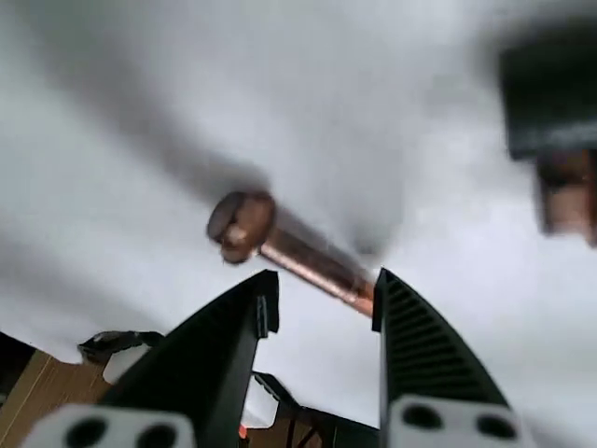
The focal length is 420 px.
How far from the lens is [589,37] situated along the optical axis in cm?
7.9

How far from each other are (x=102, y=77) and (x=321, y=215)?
2.85 inches

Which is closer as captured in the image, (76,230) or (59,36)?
(59,36)

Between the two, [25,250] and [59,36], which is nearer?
[59,36]

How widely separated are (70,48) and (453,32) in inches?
3.62

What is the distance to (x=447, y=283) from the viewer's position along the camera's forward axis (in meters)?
0.148

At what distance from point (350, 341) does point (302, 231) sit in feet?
0.262

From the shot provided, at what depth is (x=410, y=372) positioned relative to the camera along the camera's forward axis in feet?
0.290

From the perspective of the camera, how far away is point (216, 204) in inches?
5.62

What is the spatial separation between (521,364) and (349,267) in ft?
0.305

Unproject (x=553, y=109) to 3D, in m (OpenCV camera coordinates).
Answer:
(0.048, -0.022, 0.080)

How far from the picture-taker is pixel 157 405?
0.273ft

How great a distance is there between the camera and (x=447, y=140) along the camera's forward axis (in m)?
0.101

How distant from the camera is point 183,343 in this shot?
102mm

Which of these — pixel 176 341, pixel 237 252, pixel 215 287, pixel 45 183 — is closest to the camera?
pixel 176 341

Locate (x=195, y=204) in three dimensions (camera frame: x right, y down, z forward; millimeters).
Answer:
(-36, -6, 146)

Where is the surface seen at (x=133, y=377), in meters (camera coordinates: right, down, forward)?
(-0.036, 0.033, 0.091)

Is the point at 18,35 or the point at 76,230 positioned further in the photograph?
the point at 76,230

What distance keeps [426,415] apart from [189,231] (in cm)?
10.9

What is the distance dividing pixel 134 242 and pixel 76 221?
25 mm

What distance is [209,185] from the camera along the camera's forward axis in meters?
0.135

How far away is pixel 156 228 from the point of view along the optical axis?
16.3 centimetres

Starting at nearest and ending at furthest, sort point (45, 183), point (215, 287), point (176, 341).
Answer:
point (176, 341) < point (45, 183) < point (215, 287)
